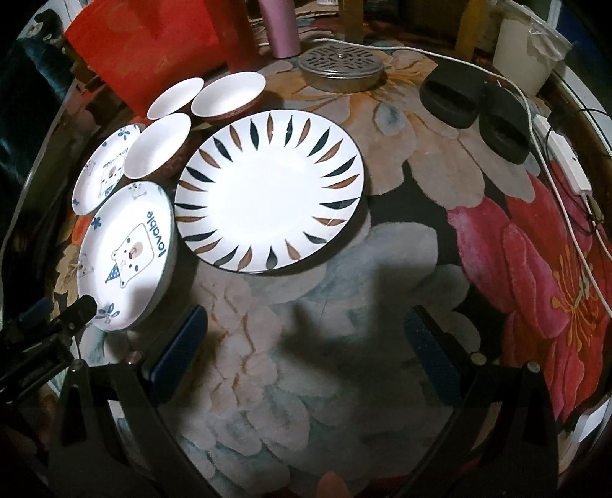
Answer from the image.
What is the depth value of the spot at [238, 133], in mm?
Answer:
259 mm
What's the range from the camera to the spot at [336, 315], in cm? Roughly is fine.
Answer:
20 cm
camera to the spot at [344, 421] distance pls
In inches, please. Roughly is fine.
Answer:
6 in
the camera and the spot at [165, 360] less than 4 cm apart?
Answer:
Nope
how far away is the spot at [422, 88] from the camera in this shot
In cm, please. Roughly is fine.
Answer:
26 cm
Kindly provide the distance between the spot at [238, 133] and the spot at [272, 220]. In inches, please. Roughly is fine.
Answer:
5 in
